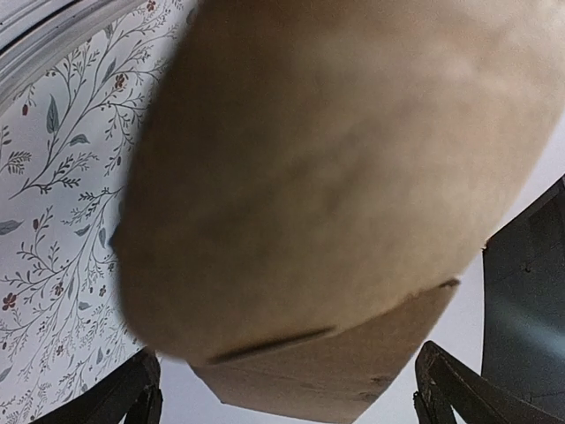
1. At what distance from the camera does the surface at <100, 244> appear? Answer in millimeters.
It's about 325 mm away.
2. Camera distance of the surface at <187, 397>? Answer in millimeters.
About 640 mm from the camera.
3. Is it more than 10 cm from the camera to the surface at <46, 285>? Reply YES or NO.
YES
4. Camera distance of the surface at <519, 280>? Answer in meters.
Estimated at 1.915 m.
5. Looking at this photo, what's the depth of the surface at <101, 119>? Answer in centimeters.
It's about 26.1 cm away.
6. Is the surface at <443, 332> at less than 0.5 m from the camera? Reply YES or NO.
NO
